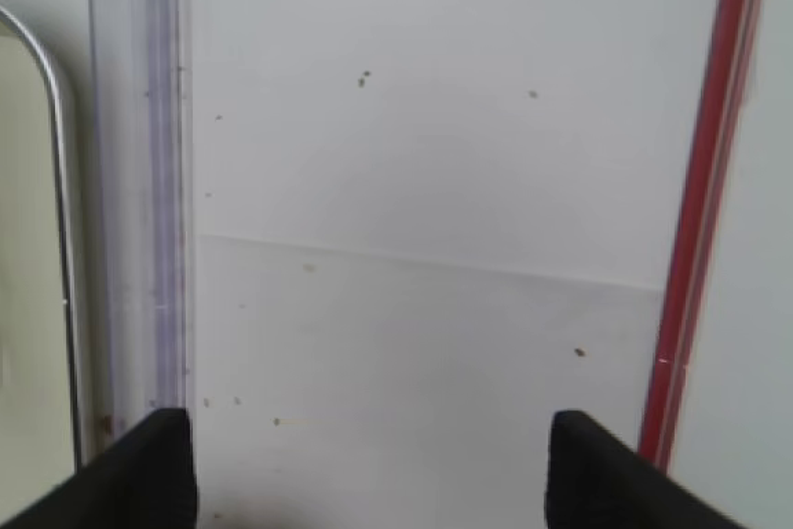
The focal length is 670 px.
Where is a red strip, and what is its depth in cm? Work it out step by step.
Pixel: (691, 241)
Endpoints: (679, 213), (717, 220)
Size in pixels = √((717 - 679)² + (220 - 213)²) = 39 px
True size ≈ 1.1 cm
Depth = focal length · true size / size in pixels = 670 · 1.1 / 39 = 18.9 cm
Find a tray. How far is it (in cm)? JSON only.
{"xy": [61, 175], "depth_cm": 21.4}
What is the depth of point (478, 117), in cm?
20.2
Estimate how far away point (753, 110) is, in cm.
19.4
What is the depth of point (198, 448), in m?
0.240
